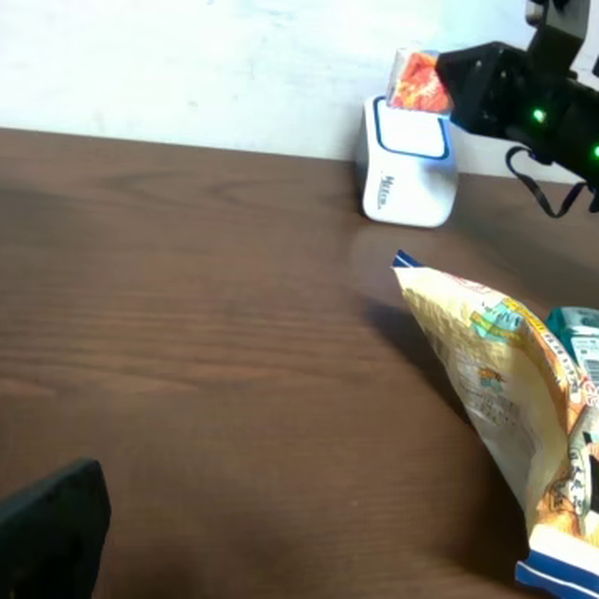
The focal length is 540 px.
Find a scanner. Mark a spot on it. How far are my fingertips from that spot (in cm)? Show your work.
Where the fingertips would meet: at (356, 492), depth ≈ 9.5 cm
Scanner: at (408, 167), depth ≈ 49.4 cm
Forward = object depth − fingertip depth = 49.4 − 9.5 = 39.9 cm
Right of the fingertips ≈ 4.4 cm
Down from the fingertips ≈ -15.6 cm
Total distance = √(forward² + right² + down²) = √(39.9² + 4.4² + (-15.6)²) = 43.1 cm
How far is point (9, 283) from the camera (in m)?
0.348
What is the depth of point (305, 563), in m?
0.243
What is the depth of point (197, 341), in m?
0.341
